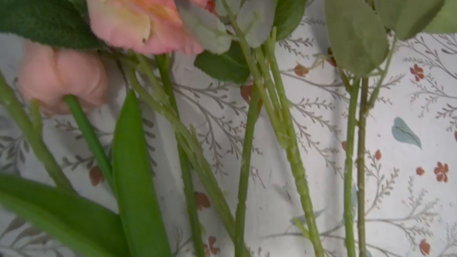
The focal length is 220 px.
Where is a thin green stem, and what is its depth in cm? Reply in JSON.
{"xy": [86, 127], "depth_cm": 10.3}
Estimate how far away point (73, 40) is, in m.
0.099
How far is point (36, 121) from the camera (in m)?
0.094
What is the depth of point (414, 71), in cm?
19.0
